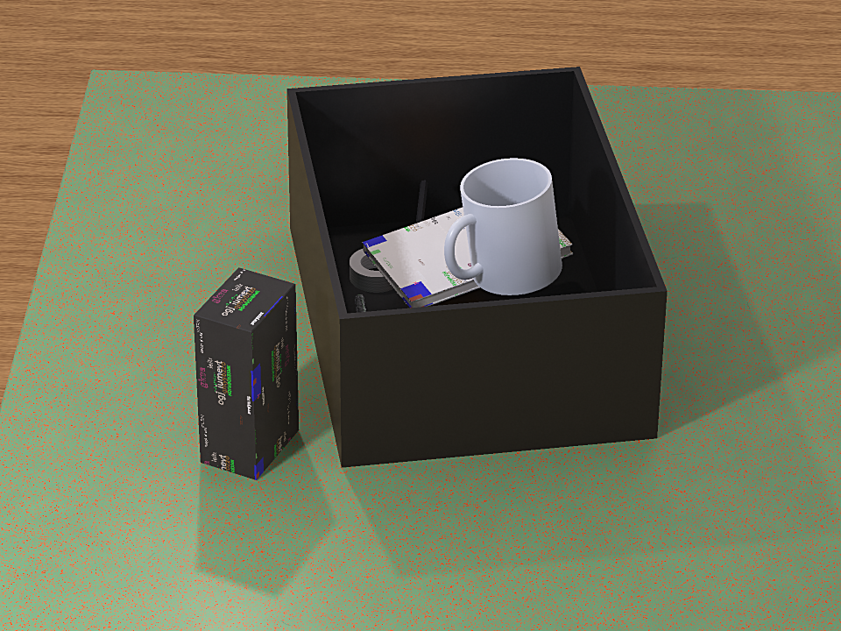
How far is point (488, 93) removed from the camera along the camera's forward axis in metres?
2.974

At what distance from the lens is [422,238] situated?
2863mm

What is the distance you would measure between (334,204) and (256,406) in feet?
1.374

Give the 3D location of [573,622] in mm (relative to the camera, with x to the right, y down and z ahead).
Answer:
(133, 267, 2549)

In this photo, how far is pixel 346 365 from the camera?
2.653m

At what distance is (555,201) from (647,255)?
36.9cm

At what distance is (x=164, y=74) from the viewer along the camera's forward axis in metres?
3.291

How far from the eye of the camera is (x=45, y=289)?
2.951 m

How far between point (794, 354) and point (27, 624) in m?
0.812

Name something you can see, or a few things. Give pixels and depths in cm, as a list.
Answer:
- mug (507, 228): 272.4 cm

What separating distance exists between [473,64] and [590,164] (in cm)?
166.8

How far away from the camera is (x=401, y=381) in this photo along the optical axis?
2.674 m

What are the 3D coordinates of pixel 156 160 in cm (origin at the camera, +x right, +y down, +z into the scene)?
(-28.4, -16.6, 314.7)

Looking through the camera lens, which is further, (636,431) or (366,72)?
(366,72)

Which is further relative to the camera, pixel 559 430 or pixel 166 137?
pixel 166 137

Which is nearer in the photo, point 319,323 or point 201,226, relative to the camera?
point 319,323

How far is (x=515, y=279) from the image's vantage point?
9.043 feet

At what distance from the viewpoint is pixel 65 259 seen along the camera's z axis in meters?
2.994
